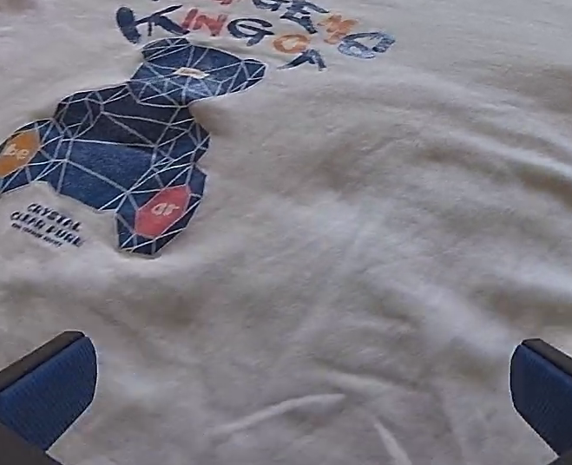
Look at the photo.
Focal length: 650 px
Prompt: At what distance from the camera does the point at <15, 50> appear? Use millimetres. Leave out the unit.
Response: 313

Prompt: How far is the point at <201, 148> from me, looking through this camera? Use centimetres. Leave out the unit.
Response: 25.0

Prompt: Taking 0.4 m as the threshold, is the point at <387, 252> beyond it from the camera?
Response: No.

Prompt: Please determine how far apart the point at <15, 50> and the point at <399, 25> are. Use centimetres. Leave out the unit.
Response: 19.9

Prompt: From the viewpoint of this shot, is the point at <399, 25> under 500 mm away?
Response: Yes.

